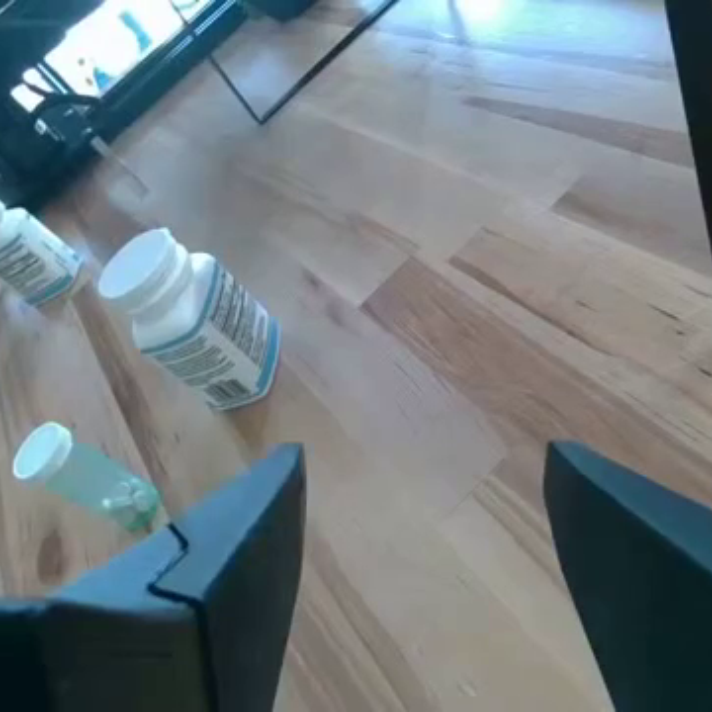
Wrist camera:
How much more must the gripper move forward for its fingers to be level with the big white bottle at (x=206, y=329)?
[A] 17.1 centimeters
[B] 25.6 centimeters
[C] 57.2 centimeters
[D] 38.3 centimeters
[A] 17.1 centimeters
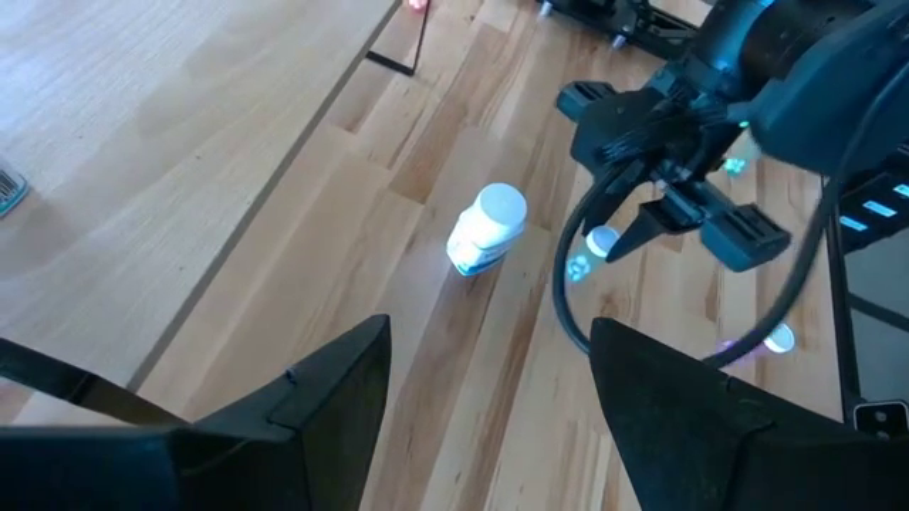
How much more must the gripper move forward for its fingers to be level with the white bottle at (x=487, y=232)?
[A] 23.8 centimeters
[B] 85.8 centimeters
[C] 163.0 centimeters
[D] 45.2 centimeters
[A] 23.8 centimeters
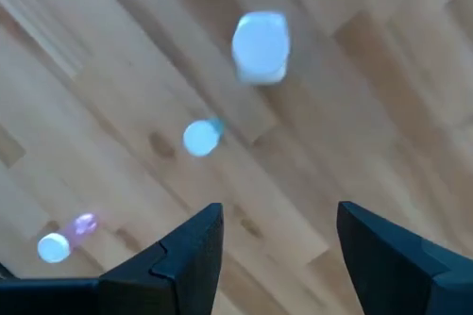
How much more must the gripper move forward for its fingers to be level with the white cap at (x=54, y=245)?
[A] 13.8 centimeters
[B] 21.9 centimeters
[A] 13.8 centimeters
